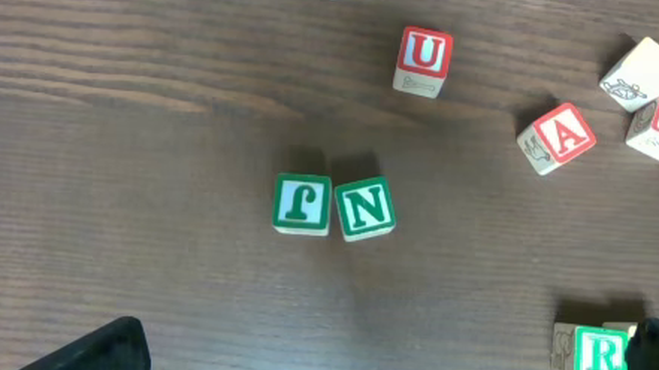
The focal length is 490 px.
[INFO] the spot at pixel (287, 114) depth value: 31cm.
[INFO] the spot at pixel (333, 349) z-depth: 28cm.
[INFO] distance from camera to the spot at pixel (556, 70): 31cm.
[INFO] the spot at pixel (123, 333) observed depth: 9cm.
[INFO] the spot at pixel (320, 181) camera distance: 27cm.
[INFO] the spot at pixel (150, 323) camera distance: 29cm.
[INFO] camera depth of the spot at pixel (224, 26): 33cm.
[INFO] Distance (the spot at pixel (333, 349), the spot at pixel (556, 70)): 23cm.
